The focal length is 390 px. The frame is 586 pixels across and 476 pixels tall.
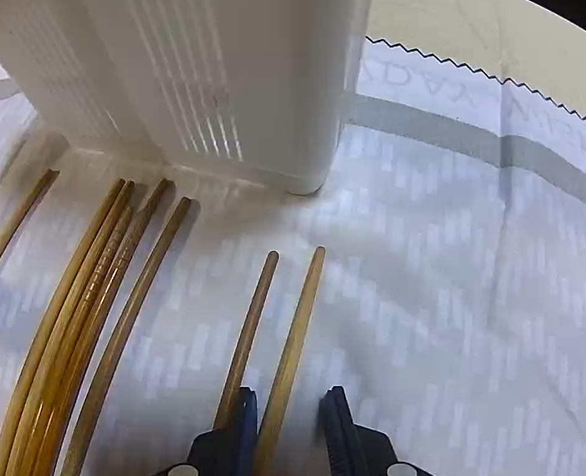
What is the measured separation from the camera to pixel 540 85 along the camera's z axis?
197mm

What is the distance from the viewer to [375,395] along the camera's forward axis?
0.121m

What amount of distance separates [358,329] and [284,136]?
70 millimetres

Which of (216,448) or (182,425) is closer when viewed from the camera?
(216,448)

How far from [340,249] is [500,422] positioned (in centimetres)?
9.0

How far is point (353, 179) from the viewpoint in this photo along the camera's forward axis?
0.158 m

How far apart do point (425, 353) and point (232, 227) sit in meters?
0.086

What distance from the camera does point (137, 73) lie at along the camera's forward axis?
0.108m

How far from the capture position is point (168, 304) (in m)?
0.136

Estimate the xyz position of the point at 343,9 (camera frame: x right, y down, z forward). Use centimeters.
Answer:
(1.1, -5.3, 7.7)

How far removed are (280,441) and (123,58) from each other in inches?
5.29

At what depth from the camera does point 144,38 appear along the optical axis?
0.093 m

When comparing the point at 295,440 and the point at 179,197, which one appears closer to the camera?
the point at 295,440

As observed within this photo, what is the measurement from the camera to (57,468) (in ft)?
0.351

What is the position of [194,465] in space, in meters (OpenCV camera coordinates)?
(-0.024, 0.053, 0.078)

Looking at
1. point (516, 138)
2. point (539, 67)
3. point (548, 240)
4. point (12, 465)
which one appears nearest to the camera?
point (12, 465)

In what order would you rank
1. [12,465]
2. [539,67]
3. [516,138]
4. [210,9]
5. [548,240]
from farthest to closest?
[539,67] > [516,138] > [548,240] > [12,465] > [210,9]

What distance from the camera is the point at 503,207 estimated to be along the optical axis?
15.4 centimetres

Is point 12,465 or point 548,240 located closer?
point 12,465

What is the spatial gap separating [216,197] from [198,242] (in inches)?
0.83

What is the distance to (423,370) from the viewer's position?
12.5 centimetres

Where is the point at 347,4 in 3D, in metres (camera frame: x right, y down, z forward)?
(0.012, -0.055, 0.076)

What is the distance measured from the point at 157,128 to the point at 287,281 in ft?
0.249
